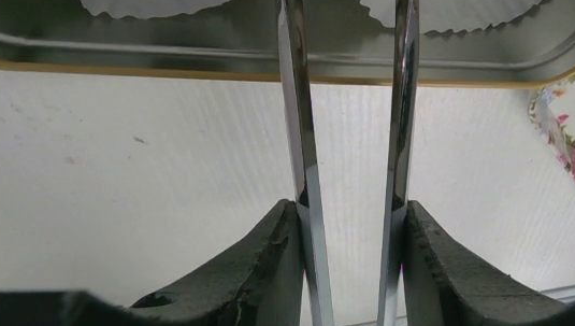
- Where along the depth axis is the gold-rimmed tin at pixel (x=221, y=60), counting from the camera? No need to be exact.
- 13 cm
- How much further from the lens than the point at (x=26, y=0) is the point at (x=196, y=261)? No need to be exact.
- 19 cm
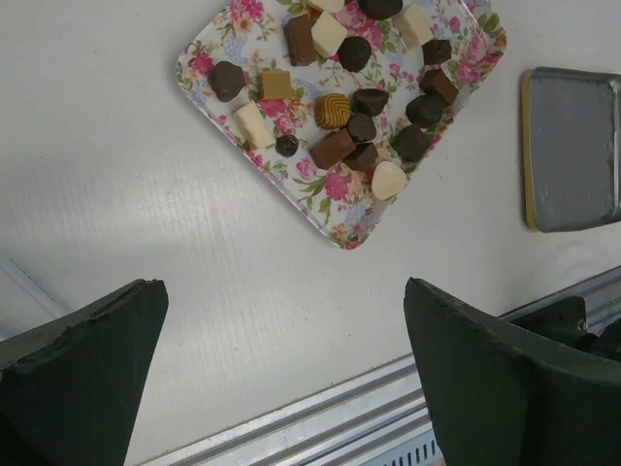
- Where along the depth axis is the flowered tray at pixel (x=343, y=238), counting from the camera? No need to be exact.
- 38 cm
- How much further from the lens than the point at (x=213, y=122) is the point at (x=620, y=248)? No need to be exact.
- 28 cm
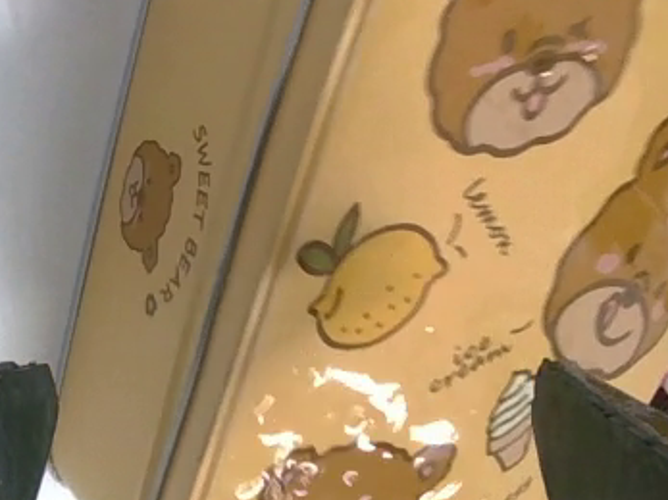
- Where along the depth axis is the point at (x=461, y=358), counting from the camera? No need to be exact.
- 20 cm
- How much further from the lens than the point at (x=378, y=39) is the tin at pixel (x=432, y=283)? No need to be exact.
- 4 cm
